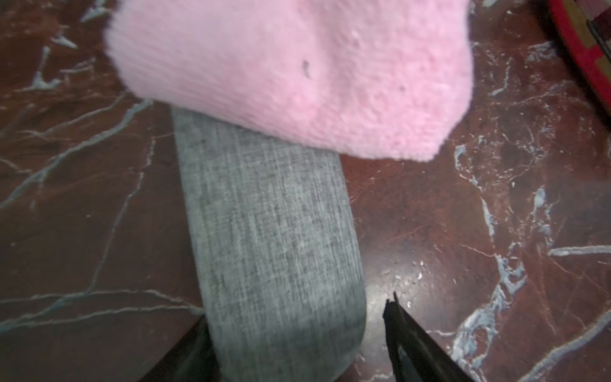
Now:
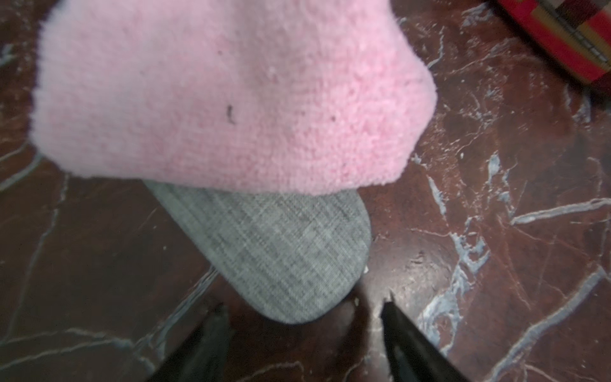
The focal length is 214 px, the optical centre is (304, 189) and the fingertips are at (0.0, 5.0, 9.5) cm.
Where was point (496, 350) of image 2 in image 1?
[522, 365]
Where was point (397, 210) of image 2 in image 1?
[452, 226]
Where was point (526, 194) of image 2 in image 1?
[564, 229]
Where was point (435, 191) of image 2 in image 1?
[487, 214]
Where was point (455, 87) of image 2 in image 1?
[514, 118]
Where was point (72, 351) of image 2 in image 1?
[151, 311]
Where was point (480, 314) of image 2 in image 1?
[513, 331]
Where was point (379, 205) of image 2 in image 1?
[436, 218]
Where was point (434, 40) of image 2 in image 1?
[501, 70]
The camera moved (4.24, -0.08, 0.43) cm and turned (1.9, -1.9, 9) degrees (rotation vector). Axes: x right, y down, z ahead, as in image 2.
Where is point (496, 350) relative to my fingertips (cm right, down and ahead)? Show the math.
Match in image 1: (522, 365)
Lens distortion: small
With the camera's turn undone = (522, 365) rotated by (-1.9, 1.9, -9) degrees = (571, 345)
Disparity in x = 571 - 496 = 75 px
Pixels from centre = 571 - 304 = 267 px
Depth = (focal length * move right - pixels from centre * move ahead) / disparity = (214 * 4.24 - 267 * 0.43) / 75 = (907.36 - 114.81) / 75 = 792.55 / 75 = 10.6 cm
Right of the camera ≈ 9.5 cm
Down from the camera ≈ 7.5 cm
Offset = (right, down, depth) - fingertips = (9.5, 7.5, 10.6) - (0.0, 5.0, 9.5) = (9.5, 2.5, 1.1) cm
Between the fingers? no
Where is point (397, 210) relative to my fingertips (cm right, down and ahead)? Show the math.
Match in image 1: (452, 226)
Lens distortion: small
With the camera's turn undone = (452, 226) rotated by (-1.9, 1.9, -9) degrees = (468, 209)
Disparity in x = 468 - 397 = 71 px
Pixels from centre = 468 - 304 = 164 px
Depth = (focal length * move right - pixels from centre * move ahead) / disparity = (214 * 4.24 - 164 * 0.43) / 71 = (907.36 - 70.52) / 71 = 836.84 / 71 = 11.8 cm
Right of the camera = (x - centre x) * depth / focal length = (397 - 304) * 11.8 / 214 = 5.1 cm
Down from the camera = (y - centre y) * depth / focal length = (210 - 189) * 11.8 / 214 = 1.2 cm
Offset = (right, down, depth) - fingertips = (5.1, 1.2, 11.8) - (0.0, 5.0, 9.5) = (5.1, -3.8, 2.3) cm
Between the fingers? no
